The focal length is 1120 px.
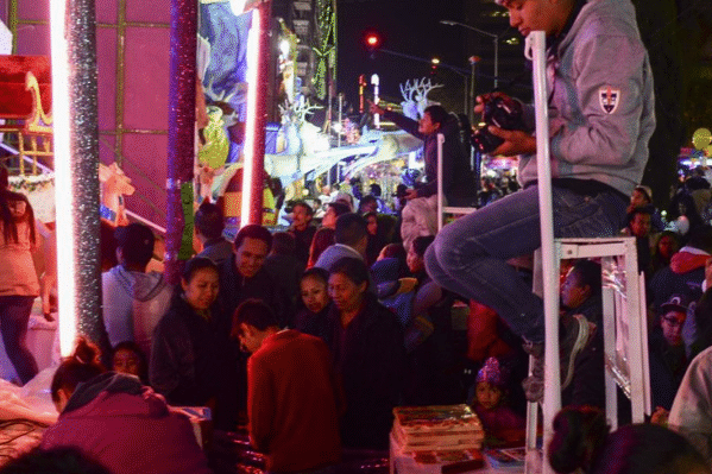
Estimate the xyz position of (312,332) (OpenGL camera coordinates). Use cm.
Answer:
(-28, -61, -734)

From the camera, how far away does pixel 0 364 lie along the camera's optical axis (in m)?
9.64

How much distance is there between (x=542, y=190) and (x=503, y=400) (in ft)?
9.87

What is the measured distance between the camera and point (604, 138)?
3987 mm

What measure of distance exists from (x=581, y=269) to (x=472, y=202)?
4.79ft

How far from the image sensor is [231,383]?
729 cm

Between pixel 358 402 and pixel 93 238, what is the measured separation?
1.93m

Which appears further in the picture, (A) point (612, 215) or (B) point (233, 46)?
(B) point (233, 46)

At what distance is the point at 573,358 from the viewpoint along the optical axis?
14.8 ft

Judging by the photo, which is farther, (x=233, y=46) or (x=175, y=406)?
(x=233, y=46)

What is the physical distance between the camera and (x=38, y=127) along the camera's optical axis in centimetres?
1649

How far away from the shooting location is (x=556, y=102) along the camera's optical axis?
4.12 m

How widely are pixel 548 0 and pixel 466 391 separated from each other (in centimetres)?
518

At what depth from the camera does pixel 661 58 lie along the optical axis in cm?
3589

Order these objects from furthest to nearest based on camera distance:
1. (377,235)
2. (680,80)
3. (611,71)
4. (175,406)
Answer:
(680,80), (377,235), (175,406), (611,71)

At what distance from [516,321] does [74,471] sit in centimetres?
248

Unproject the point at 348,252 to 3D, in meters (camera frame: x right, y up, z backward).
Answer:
(-0.05, -0.10, -7.29)

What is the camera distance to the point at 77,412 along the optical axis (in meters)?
4.42

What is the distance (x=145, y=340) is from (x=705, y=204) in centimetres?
1543

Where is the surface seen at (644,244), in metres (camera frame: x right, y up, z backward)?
(2.54, -0.06, -9.85)

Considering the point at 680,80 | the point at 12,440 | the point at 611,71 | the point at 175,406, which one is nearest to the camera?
the point at 611,71

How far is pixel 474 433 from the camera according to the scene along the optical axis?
5.78 meters

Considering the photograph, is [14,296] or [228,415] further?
[14,296]
